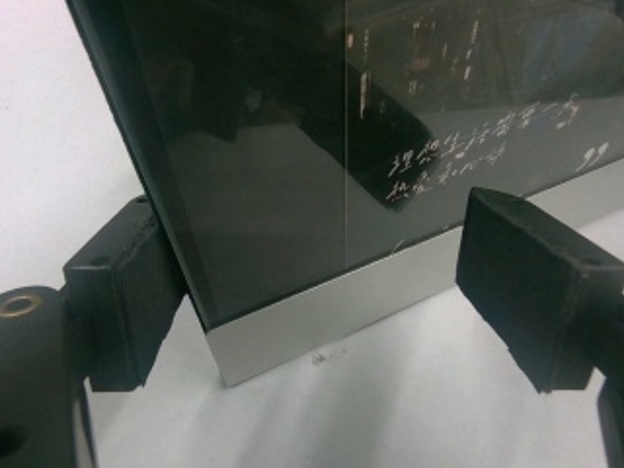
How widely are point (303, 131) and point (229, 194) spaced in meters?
0.017

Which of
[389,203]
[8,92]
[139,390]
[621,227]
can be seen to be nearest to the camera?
[389,203]

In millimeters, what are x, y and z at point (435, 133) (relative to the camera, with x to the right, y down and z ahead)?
(26, -21, 90)

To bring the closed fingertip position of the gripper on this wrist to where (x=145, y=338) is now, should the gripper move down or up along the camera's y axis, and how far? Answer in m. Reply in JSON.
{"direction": "down", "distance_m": 0.024}

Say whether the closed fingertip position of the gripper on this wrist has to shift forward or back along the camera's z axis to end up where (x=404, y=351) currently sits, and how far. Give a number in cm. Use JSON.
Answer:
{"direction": "forward", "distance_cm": 2.1}

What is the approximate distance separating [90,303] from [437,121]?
0.241 feet

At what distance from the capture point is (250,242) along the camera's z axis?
3.23 inches

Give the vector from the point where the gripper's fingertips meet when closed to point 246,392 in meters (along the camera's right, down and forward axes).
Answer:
(-0.020, 0.050, 0.012)

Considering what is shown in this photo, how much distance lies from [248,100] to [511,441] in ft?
0.374

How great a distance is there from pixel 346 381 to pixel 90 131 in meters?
0.139

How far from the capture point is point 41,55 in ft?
0.635

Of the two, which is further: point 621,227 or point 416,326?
point 621,227

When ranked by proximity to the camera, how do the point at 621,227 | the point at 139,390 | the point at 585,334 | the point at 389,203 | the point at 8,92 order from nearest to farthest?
the point at 585,334 < the point at 389,203 < the point at 139,390 < the point at 621,227 < the point at 8,92

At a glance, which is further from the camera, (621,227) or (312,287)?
(621,227)

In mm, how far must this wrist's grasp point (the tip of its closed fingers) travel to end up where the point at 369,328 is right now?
45

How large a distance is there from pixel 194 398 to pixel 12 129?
0.136 m

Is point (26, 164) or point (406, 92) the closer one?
point (406, 92)

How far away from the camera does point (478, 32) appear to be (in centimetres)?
8.2

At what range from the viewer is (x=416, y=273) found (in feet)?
0.385

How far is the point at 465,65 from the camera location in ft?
0.277

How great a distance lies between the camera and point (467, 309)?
13.8 cm

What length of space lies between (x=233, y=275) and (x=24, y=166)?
4.88 inches

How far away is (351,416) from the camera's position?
0.118 metres

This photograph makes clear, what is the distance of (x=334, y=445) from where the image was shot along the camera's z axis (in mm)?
114

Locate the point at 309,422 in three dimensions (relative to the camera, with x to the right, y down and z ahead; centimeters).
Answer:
(-0.1, 5.2, 11.7)

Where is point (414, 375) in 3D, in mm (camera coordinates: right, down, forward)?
(30, 42, 125)

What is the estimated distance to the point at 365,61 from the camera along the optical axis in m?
0.069
